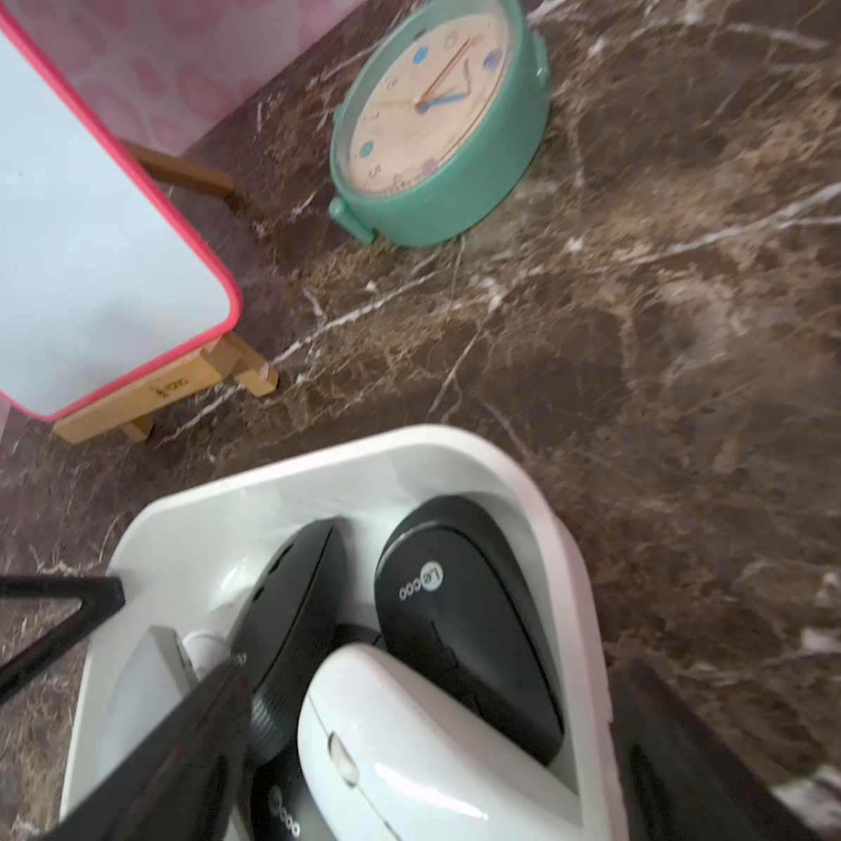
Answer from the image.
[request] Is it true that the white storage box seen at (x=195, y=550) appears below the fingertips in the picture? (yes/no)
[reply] No.
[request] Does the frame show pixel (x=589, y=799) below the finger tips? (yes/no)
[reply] Yes.
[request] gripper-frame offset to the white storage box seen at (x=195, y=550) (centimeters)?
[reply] Shift 12.5 centimeters left, 8.6 centimeters down and 13.8 centimeters forward.
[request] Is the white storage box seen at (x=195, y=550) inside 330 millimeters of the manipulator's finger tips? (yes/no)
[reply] yes
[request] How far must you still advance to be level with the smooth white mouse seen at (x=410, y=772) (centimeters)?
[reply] Looks like 1.2 centimeters.
